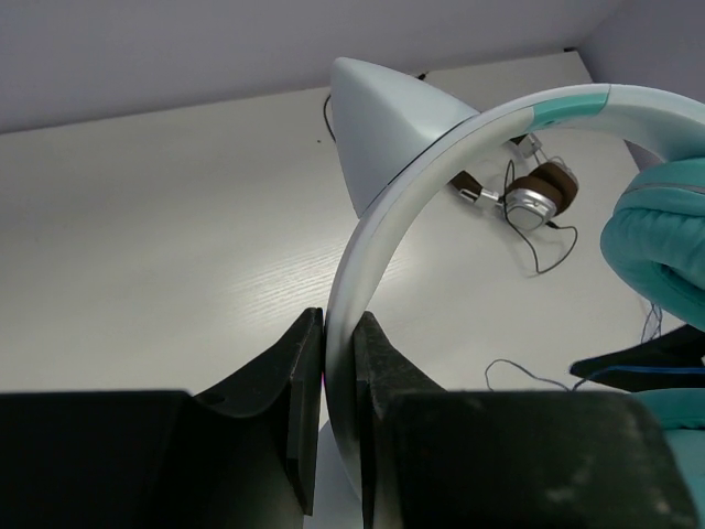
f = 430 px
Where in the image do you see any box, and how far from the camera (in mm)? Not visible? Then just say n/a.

n/a

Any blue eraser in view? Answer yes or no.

No.

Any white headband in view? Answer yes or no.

Yes.

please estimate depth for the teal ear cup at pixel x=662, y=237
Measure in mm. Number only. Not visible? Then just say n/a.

132

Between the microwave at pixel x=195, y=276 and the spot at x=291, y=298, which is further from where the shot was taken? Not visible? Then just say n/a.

n/a

